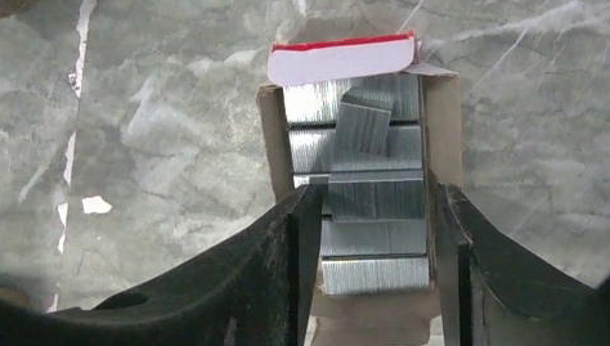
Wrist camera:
**Question:** Distance between the surface at (x=380, y=158) and the surface at (x=395, y=30) please
Roughly is fine.
**Answer:** 0.03 m

**Question:** Which one is more in the foreground, the surface at (x=470, y=232) or the surface at (x=171, y=178)?
**Answer:** The surface at (x=470, y=232)

**Question:** What's the camera's distance to the surface at (x=574, y=23)? Roughly is fine.
**Answer:** 0.13 m

**Question:** Determine the distance from the surface at (x=171, y=178) to the surface at (x=470, y=232). Roughly is fine.
**Answer:** 0.10 m

**Question:** Compare the depth of the surface at (x=160, y=171) and the surface at (x=380, y=158); which is closer to the camera?
**Answer:** The surface at (x=380, y=158)

**Question:** What's the distance to the surface at (x=264, y=205) from the camera position? Roughly is fine.
**Answer:** 0.17 m

**Question:** Camera distance of the surface at (x=395, y=30)? Roughly is fine.
**Answer:** 0.14 m

